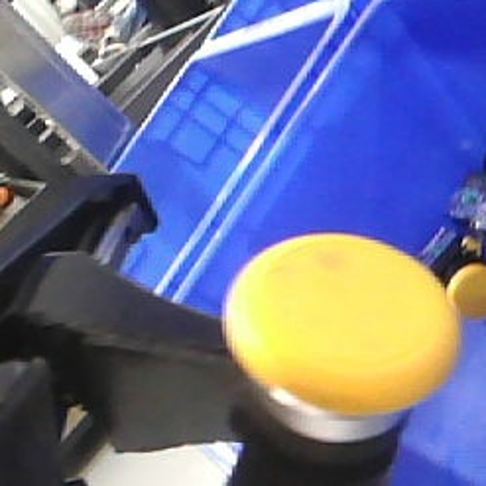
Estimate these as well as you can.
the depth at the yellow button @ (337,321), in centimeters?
15.6 centimeters
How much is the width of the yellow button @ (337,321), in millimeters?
39 millimeters
